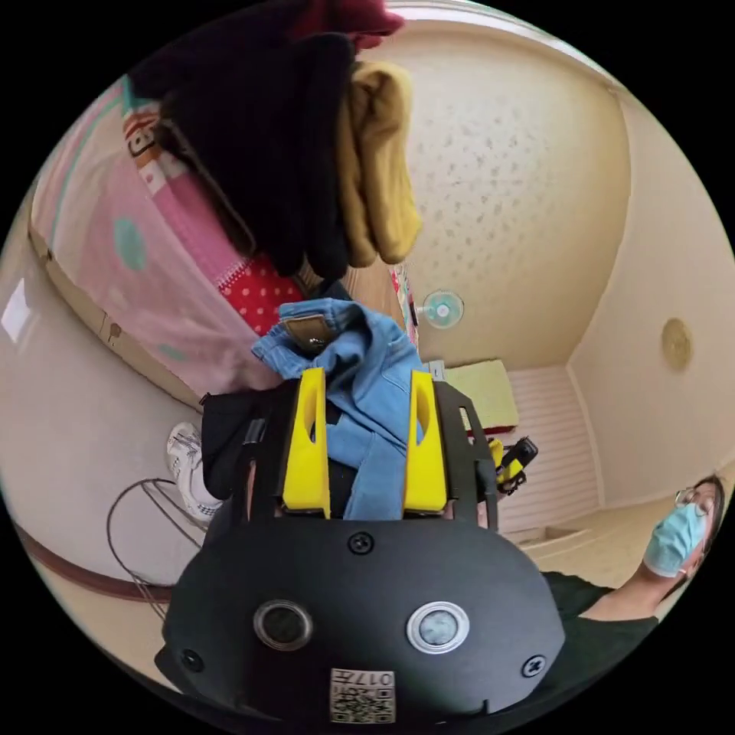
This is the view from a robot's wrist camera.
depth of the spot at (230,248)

20.8 cm

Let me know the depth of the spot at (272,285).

28.1 cm

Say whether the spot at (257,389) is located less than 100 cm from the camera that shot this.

yes

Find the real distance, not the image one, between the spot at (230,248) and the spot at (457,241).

229.1 cm

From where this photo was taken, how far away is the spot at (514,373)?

359.1 cm

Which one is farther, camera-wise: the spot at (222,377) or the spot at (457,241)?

the spot at (457,241)

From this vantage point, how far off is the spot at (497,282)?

221.1 cm

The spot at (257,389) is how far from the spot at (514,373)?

432.0 cm

